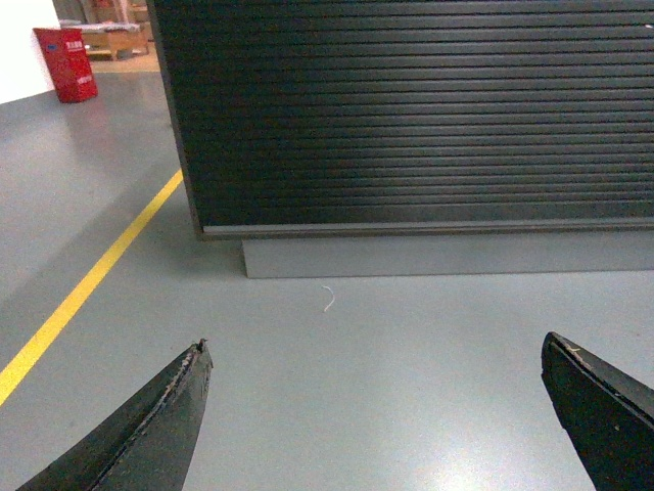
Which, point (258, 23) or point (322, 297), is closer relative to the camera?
point (258, 23)

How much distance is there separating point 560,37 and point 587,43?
0.057 meters

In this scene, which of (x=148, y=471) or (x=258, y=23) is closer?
(x=148, y=471)

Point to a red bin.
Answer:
(67, 61)

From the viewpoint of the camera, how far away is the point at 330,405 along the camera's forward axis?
75.3 cm

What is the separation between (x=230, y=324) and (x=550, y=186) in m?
0.791

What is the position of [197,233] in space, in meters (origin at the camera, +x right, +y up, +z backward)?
(-0.328, 0.048, -0.970)

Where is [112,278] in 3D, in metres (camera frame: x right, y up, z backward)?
(-0.632, -0.070, -1.156)

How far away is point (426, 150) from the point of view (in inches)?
33.19

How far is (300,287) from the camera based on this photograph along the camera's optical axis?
3.430ft

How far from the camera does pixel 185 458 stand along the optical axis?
88 mm

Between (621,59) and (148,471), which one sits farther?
(621,59)

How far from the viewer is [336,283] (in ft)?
3.457

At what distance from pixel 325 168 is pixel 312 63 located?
0.211 meters

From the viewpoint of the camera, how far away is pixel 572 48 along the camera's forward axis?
0.789 meters

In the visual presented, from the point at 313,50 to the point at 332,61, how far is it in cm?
4.2

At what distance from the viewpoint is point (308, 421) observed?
72.6 centimetres

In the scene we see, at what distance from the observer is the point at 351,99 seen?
82.3 centimetres
